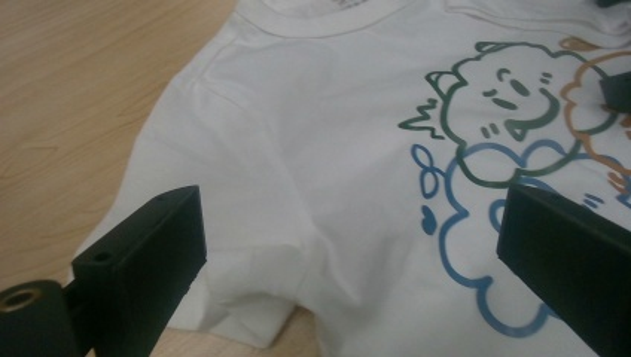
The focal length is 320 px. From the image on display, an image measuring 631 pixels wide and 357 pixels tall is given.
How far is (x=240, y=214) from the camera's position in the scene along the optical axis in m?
0.164

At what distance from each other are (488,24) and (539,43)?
0.114 feet

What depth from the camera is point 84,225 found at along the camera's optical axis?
0.165m

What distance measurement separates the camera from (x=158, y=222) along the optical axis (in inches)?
2.80

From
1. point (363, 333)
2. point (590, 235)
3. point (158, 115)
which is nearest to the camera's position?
point (590, 235)

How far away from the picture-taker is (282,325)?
5.54 inches

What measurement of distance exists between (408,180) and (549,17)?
0.557 feet

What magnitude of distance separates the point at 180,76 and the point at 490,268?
209 millimetres

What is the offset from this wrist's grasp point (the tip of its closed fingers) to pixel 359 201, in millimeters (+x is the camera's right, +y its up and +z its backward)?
(13, -4, -52)

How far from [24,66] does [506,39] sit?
0.326 meters

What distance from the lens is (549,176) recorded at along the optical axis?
0.552 ft

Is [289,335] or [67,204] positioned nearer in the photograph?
[289,335]

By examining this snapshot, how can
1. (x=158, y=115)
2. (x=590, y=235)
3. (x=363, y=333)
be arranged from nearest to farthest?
(x=590, y=235), (x=363, y=333), (x=158, y=115)

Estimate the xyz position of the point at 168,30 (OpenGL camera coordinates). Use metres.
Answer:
(-0.105, 0.106, -0.230)

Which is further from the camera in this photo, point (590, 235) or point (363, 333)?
point (363, 333)

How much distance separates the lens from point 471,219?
6.26 inches

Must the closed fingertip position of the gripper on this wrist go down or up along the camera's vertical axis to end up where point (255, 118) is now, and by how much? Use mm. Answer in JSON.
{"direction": "up", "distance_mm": 43}

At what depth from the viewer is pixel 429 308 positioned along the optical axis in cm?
14.2

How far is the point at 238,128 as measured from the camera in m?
0.189

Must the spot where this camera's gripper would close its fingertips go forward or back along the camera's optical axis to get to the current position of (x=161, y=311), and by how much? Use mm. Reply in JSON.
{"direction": "back", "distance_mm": 43}

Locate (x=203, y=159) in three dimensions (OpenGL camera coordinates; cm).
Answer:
(-6.3, 1.0, -18.0)

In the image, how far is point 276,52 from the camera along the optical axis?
0.216 metres

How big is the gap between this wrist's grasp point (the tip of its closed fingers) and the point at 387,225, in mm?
55

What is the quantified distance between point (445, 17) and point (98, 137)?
0.240 meters

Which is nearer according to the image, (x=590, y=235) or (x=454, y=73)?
(x=590, y=235)

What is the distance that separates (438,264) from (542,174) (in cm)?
7.7

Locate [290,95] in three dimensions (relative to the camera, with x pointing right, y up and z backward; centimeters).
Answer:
(-1.5, 5.1, -19.9)
